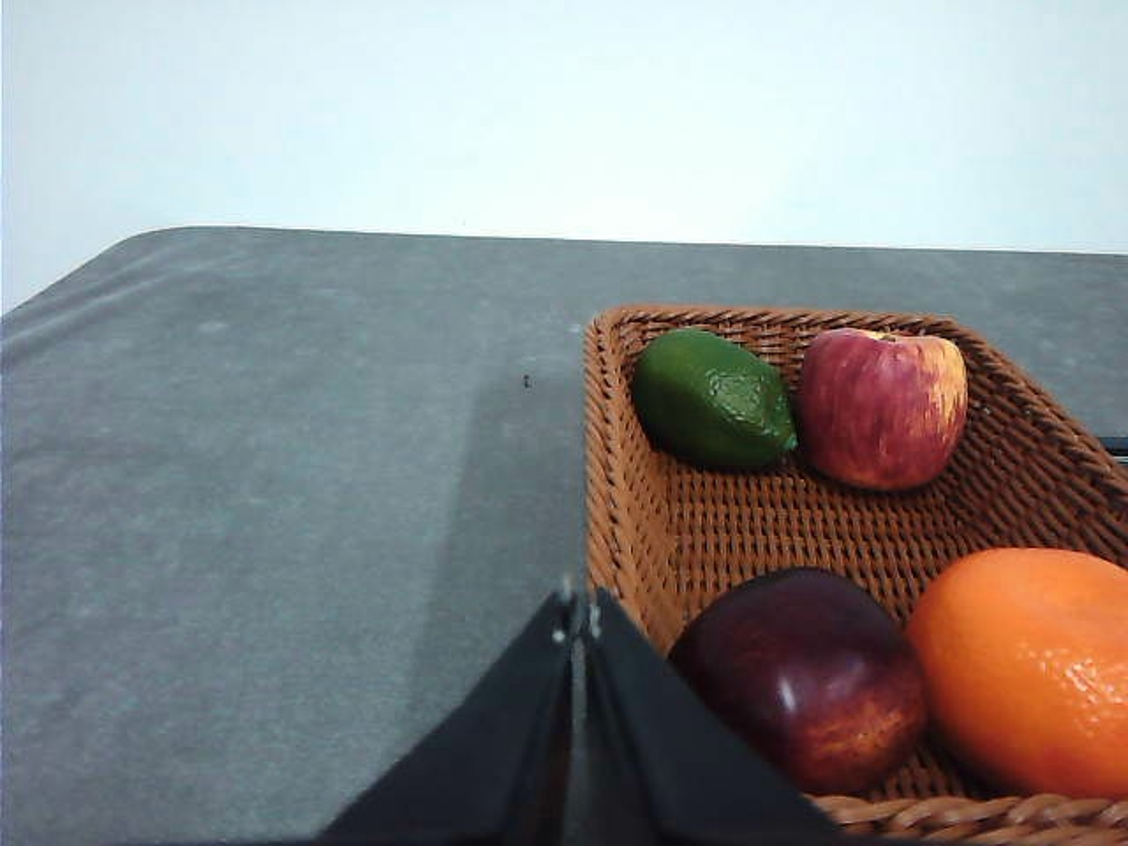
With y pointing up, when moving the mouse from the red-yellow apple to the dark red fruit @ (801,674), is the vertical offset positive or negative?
negative
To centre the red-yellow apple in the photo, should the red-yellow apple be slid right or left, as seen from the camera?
left
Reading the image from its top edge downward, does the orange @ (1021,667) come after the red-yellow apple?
yes
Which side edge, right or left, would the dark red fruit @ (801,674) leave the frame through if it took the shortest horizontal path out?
right
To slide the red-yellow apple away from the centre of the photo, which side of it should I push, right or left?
left
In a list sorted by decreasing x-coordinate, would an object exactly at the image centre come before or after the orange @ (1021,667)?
after
